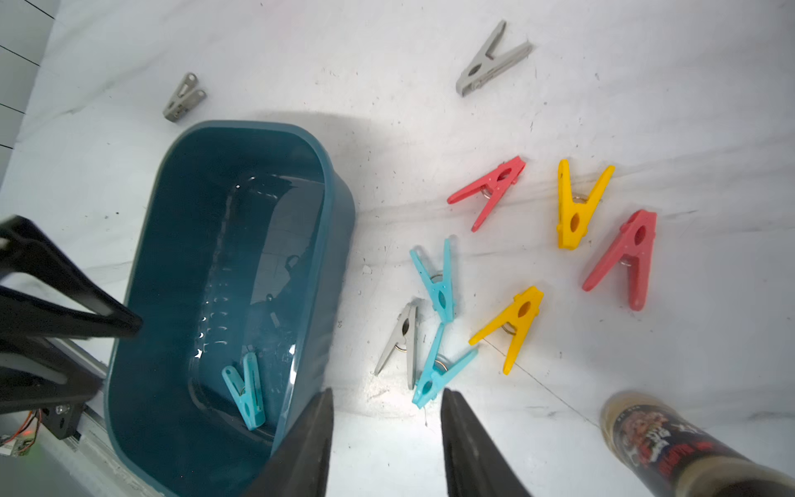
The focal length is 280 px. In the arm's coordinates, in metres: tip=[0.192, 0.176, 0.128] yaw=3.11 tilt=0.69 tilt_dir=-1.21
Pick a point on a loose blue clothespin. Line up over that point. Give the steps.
Loose blue clothespin: at (434, 378)
Spot straight below the gripper: (436, 351)
Gap right in the picture ≈ -0.001 m
Gap up in the picture ≈ -0.017 m
Picture right, in the arm's axes = (cos(yaw), sin(yaw)) = (cos(3.11), sin(3.11)) = (-1.000, 0.032)
Picture up, in the arm's axes = (-sin(yaw), cos(yaw)) = (-0.032, -1.000)
Move = gap right * picture right + gap up * picture up = -0.001 * (-1.000, 0.032) + (-0.017) * (-0.032, -1.000) = (0.002, 0.017) m
New position = tip + move = (0.192, 0.176) + (0.002, 0.017) = (0.194, 0.193) m
Length of the move = sqrt(0.002^2 + 0.017^2) = 0.017 m
Lined up before moving (within 0.02 m)? 0.017 < 0.02, so yes
